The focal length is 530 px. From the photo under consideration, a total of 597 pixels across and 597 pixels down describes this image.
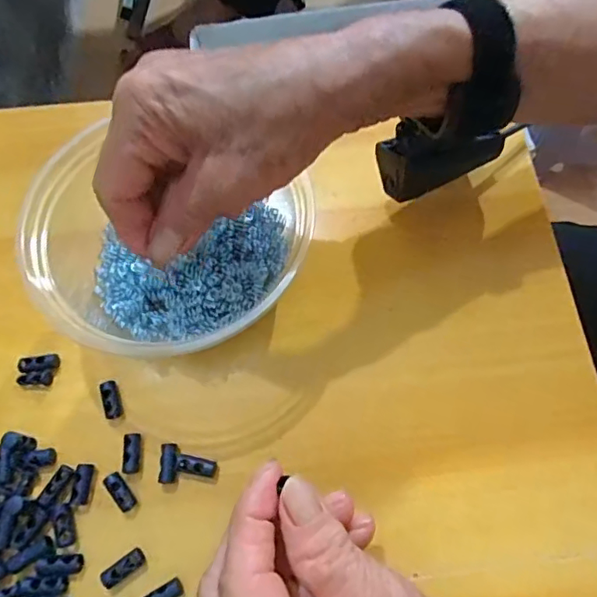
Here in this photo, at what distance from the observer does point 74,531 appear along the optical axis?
264 millimetres

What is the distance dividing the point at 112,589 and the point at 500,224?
0.894 ft

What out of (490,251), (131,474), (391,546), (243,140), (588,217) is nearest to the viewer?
(243,140)

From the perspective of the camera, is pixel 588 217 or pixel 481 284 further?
pixel 588 217

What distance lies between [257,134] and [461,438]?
0.582 ft

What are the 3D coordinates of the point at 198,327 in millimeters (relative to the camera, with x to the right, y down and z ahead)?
(-48, 13, 273)

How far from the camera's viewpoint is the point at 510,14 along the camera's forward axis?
0.697 ft

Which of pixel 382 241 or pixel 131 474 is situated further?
pixel 382 241

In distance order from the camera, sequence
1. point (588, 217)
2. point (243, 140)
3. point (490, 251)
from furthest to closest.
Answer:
1. point (588, 217)
2. point (490, 251)
3. point (243, 140)

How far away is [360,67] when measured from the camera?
7.82 inches

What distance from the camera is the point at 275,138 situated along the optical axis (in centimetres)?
20.3

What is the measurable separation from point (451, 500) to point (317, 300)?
0.404 feet

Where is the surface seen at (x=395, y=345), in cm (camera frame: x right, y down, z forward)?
(5.5, 2.5, 28.5)

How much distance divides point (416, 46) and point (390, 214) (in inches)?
4.76

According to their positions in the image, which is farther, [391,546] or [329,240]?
[329,240]

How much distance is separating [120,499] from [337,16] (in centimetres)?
65.1

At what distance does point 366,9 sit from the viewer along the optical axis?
0.682 metres

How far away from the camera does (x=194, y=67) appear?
8.12 inches

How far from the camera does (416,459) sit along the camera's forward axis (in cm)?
26.2

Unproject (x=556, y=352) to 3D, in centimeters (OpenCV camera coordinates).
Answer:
(14.0, 2.9, 27.4)

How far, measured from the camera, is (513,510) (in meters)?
0.247

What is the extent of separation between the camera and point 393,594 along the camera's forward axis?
0.605 ft
